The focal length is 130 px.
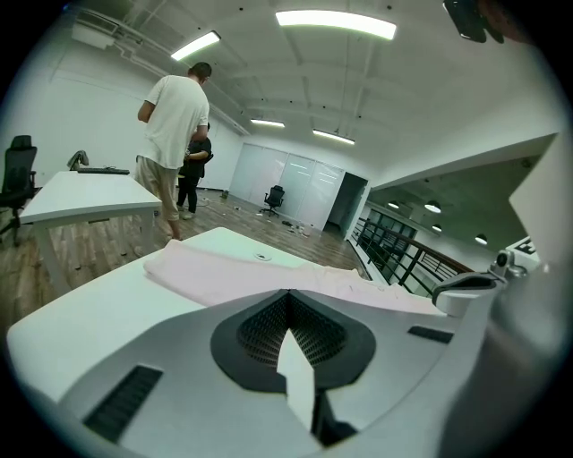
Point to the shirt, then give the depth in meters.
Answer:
(234, 274), 0.286 meters

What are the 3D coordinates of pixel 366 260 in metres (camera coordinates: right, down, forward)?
(1.951, 0.876, 2.997)

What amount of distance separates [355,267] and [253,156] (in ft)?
18.230

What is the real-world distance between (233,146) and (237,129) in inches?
29.14

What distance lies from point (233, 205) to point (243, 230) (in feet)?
6.330

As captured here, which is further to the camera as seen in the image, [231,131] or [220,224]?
[231,131]

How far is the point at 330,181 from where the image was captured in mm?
4796

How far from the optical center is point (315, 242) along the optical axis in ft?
10.915

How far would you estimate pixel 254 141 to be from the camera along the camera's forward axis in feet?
17.131

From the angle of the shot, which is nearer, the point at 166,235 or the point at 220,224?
the point at 166,235

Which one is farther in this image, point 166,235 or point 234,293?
point 166,235

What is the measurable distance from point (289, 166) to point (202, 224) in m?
4.041

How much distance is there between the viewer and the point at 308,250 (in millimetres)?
2663

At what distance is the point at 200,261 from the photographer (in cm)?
27.7

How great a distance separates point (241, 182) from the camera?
18.452 feet

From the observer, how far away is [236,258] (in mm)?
342

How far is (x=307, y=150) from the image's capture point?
4.774 meters

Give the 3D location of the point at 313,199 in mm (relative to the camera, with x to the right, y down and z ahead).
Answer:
(1006, -1001, 5025)
